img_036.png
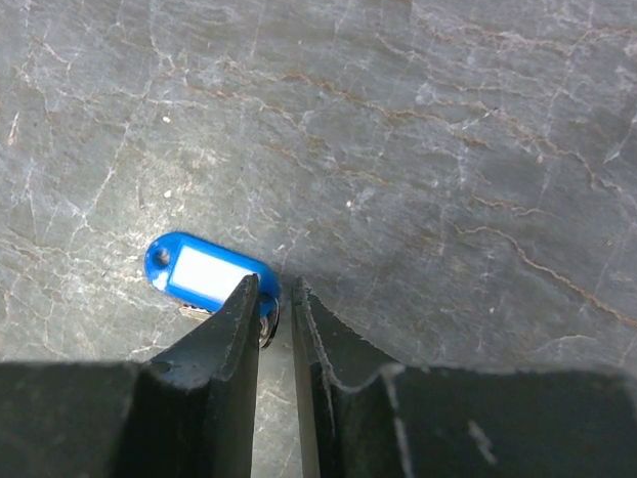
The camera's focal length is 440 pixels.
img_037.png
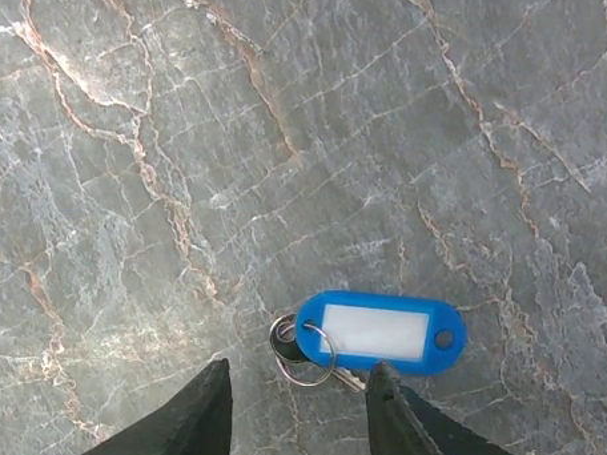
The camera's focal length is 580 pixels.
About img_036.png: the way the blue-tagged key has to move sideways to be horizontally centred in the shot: right.
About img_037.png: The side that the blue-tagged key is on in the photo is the right.
